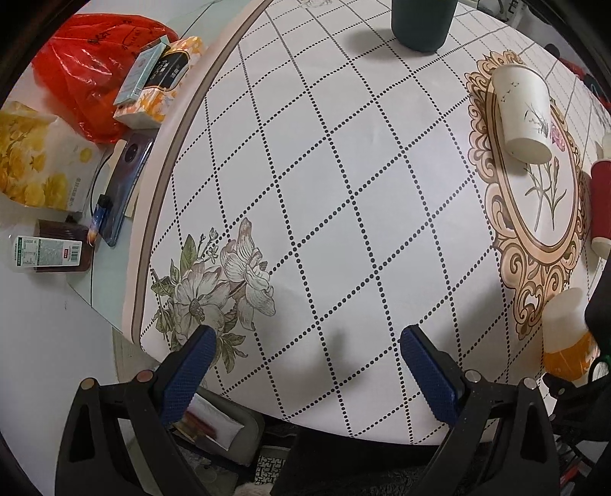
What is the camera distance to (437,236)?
17.3 cm

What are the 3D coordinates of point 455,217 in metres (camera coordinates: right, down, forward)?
(0.127, -0.036, 0.169)

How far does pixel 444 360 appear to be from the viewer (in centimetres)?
7.6

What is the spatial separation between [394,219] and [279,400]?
0.196 metres

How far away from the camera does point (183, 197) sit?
221mm

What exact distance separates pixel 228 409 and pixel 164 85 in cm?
70.4

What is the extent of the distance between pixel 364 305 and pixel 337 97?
19.8 centimetres

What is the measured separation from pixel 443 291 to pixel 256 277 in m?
0.162

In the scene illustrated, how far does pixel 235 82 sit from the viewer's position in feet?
0.699

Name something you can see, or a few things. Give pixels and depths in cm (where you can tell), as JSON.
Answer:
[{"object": "white paper cup", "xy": [523, 111]}, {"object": "dark green cup", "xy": [422, 23]}, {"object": "phone", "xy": [122, 190], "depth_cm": 23.8}, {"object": "red bag", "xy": [88, 72]}, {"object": "patterned tablecloth", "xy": [343, 171], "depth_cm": 18.9}]

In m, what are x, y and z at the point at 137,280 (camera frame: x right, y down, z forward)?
(-0.211, 0.026, 0.235)

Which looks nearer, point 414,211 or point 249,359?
point 414,211

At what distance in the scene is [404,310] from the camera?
17.8 cm

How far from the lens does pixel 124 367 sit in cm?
48.2

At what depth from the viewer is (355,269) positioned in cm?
18.6

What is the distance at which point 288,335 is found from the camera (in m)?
0.196

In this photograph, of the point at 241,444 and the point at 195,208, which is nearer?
the point at 195,208

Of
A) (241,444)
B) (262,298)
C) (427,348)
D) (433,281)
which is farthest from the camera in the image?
(241,444)
